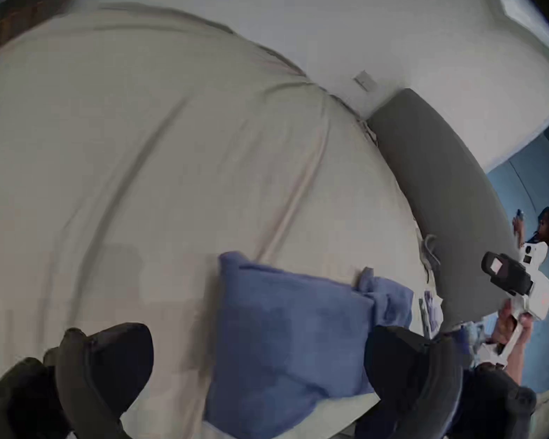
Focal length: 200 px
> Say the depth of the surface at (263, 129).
I'd estimate 0.295 m.
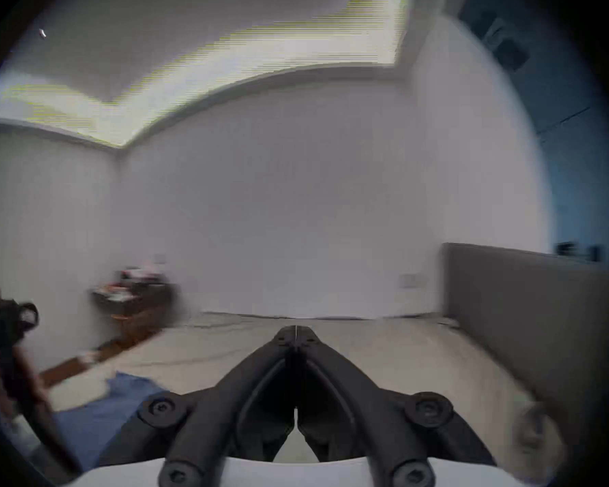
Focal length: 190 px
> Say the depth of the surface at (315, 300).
I'd estimate 1.328 m.
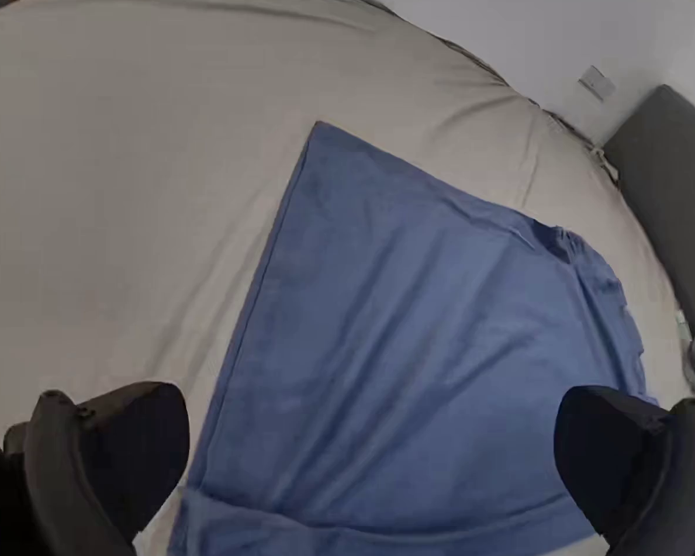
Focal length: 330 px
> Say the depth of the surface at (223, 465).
I'd estimate 0.203 m.
